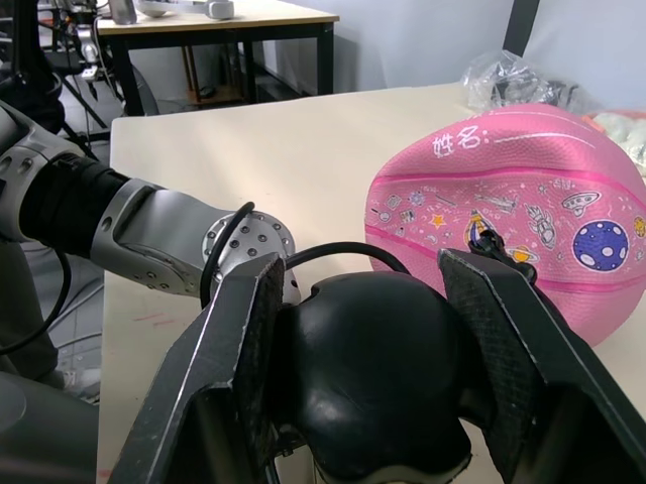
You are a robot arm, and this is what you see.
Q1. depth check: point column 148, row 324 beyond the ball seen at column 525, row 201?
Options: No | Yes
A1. Yes

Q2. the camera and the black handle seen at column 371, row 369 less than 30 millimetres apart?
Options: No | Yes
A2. No

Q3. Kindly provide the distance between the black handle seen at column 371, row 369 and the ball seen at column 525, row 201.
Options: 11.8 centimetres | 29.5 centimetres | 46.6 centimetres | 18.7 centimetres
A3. 18.7 centimetres

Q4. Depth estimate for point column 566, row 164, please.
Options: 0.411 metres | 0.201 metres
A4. 0.201 metres

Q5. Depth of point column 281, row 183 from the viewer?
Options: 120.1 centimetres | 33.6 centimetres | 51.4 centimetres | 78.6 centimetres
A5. 51.4 centimetres

